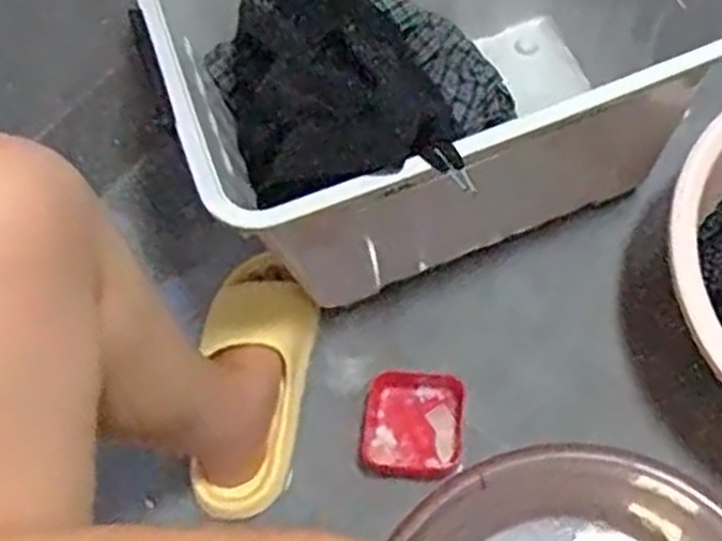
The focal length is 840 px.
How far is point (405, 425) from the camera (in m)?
0.778
